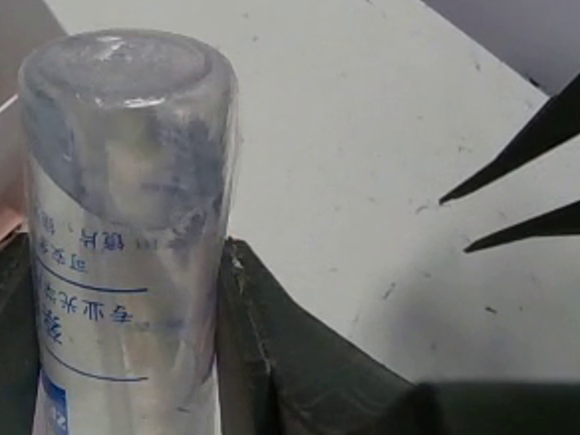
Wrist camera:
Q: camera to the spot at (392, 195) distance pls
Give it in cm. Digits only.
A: 53.1
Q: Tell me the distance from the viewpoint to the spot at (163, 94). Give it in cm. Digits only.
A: 10.7
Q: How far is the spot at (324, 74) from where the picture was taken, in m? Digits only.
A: 0.565
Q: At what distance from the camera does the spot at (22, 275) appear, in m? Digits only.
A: 0.117
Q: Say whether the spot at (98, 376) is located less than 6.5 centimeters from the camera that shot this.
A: No.
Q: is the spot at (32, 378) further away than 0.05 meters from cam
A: Yes.
